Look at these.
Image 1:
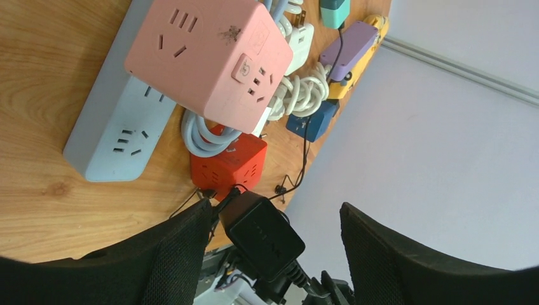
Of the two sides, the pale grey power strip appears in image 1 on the left.
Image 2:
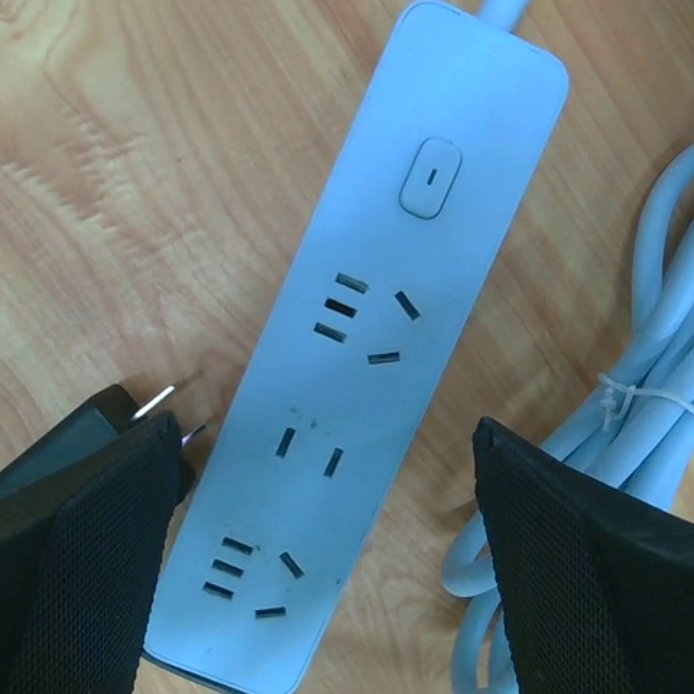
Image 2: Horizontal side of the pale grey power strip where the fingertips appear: left
